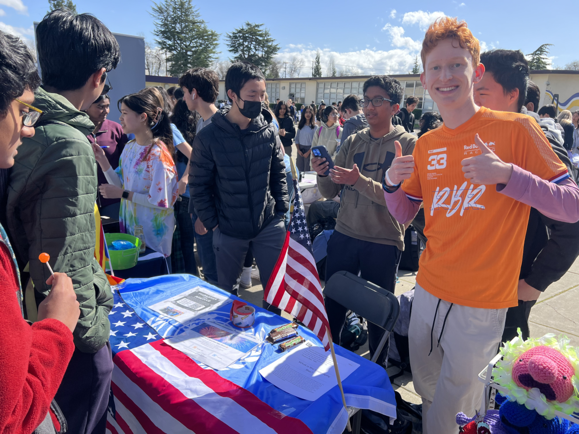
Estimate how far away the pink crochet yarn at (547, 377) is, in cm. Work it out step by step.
Endpoints: (514, 363), (573, 390)
True size ≈ 18.7 cm
Apparent size = √((573 - 514)² + (390 - 363)²) = 65 px
Focal length ≈ 370 px
Distance from the camera = focal length · true size / apparent size = 370 · 18.7 / 65 = 106.4 cm
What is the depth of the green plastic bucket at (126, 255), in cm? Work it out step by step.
Endpoints: (122, 233), (122, 269)
True size ≈ 29.3 cm
Apparent size = 269 - 233 = 36 px
Distance from the camera = focal length · true size / apparent size = 370 · 29.3 / 36 = 301.1 cm
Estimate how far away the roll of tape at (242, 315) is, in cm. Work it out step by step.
Endpoints: (242, 302), (242, 327)
True size ≈ 13.8 cm
Apparent size = 327 - 302 = 25 px
Distance from the camera = focal length · true size / apparent size = 370 · 13.8 / 25 = 204.2 cm
